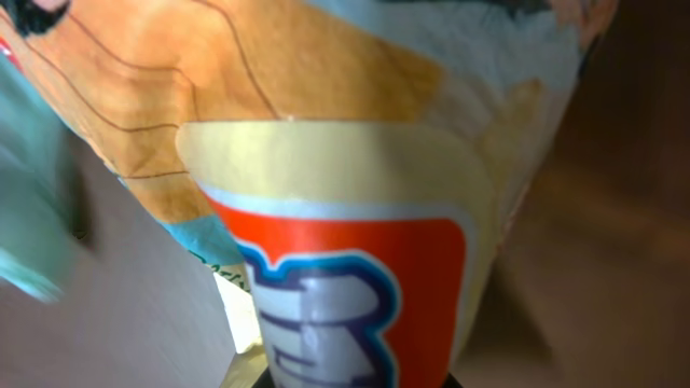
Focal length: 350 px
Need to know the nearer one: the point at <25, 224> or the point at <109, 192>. point at <25, 224>
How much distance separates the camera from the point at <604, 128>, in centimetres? 12
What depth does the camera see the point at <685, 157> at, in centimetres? 12
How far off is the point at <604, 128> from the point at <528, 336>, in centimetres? 9
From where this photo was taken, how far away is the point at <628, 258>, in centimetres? 13
